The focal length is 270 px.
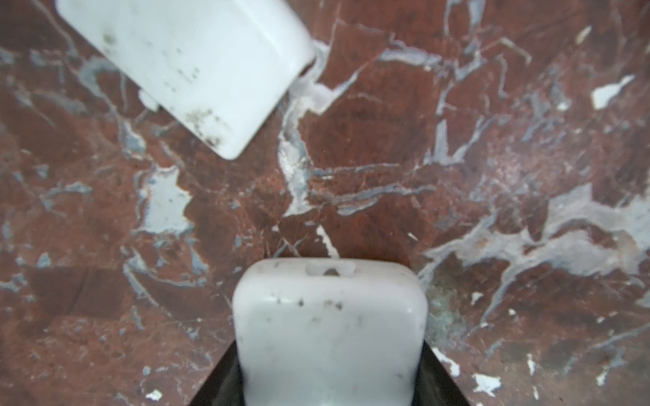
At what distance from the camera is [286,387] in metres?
0.078

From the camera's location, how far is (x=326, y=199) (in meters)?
0.078

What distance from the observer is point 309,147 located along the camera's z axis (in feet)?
0.238

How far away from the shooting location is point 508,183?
0.073 metres

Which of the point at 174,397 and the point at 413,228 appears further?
the point at 174,397

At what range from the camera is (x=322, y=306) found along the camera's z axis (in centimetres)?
7.0

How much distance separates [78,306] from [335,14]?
11.8cm

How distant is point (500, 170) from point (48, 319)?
153 mm

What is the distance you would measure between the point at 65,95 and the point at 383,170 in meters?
0.084

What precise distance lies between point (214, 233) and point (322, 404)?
56mm

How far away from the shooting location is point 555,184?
73 mm

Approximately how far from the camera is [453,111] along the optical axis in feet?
0.222

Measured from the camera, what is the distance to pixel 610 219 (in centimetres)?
7.5

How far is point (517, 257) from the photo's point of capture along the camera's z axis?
8.1 cm

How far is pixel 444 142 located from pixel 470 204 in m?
0.019

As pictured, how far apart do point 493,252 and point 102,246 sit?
0.392ft

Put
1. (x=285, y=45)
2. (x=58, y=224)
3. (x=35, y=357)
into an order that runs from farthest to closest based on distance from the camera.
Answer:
(x=35, y=357) > (x=58, y=224) > (x=285, y=45)

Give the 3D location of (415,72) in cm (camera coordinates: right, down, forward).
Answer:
(2.2, -2.9, 6.5)

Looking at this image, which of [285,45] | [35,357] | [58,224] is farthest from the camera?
[35,357]

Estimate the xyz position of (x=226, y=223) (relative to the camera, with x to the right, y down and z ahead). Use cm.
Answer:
(-2.9, 0.6, 8.2)

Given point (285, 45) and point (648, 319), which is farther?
point (648, 319)

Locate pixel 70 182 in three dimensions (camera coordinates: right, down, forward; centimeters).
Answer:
(-7.2, -0.5, 7.9)
